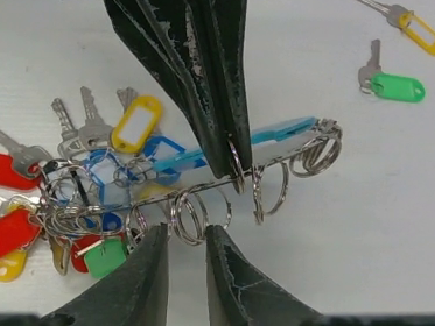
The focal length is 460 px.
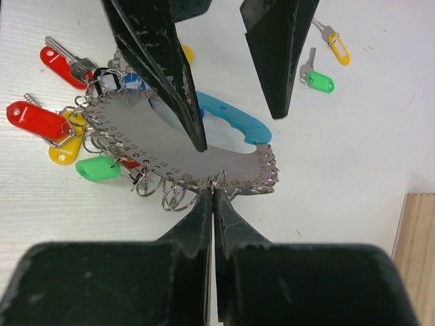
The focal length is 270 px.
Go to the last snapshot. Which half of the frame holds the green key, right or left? Left.
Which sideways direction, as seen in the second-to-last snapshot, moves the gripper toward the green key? Right.
